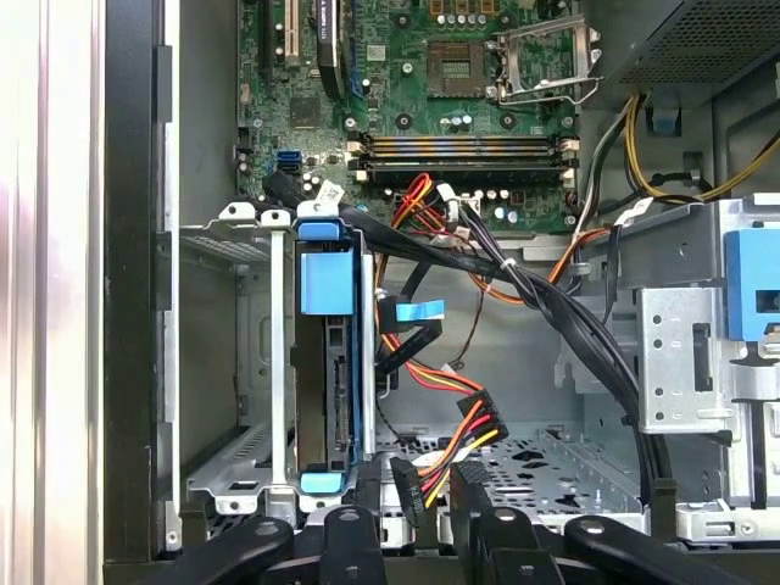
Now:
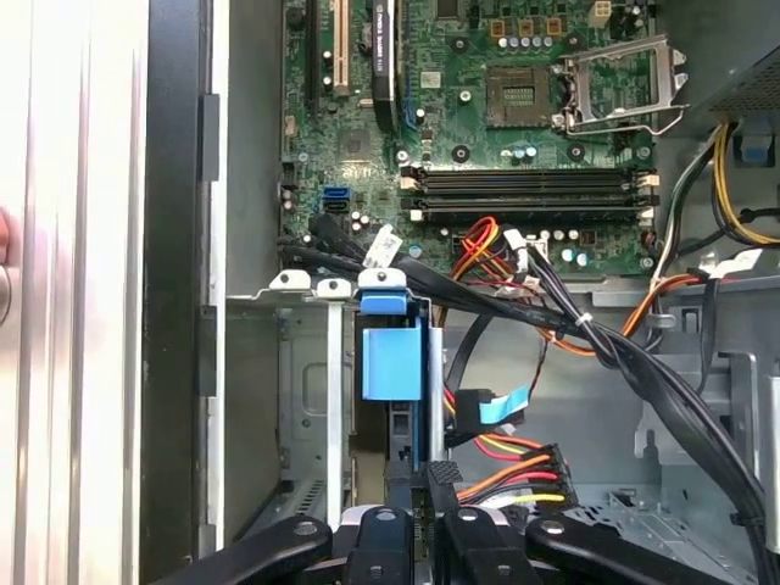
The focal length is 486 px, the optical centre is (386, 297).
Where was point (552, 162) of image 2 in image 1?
[486, 130]
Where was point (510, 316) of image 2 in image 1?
[444, 263]
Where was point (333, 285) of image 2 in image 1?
[275, 216]
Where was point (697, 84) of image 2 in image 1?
[609, 58]
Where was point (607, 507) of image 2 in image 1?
[536, 439]
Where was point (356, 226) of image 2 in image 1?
[307, 186]
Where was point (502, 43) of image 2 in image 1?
[441, 20]
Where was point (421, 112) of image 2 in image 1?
[366, 82]
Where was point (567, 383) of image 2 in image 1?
[501, 331]
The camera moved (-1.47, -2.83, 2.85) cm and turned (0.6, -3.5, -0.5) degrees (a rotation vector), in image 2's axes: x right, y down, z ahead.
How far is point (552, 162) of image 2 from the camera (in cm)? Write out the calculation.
Match in image 1: (486, 130)
Lens distortion: small
Corrected for the turn = (486, 130) rotated by (-0.6, 3.5, 0.5) degrees = (518, 134)
Shift in x = 518 - 552 = -34 px
Pixels from centre = 518 - 386 = 132 px
Depth = (focal length * move right - pixels from centre * move ahead) / shift = (486 * (-1.47) - 132 * 2.85) / (-34) = (-714.42 - 376.2) / (-34) = -1090.62 / (-34) = 32.1 cm
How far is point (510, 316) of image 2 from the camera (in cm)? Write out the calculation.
Match in image 1: (444, 263)
Lens distortion: small
Corrected for the turn = (444, 263) rotated by (-0.6, 3.5, 0.5) degrees = (475, 268)
Shift in y = 268 - 316 = -48 px
Pixels from centre = 268 - 297 = -29 px
Depth = (focal length * move down - pixels from centre * move ahead) / shift = (486 * (-2.83) - (-29) * 2.85) / (-48) = (-1375.38 - (-82.65)) / (-48) = -1292.73 / (-48) = 26.9 cm
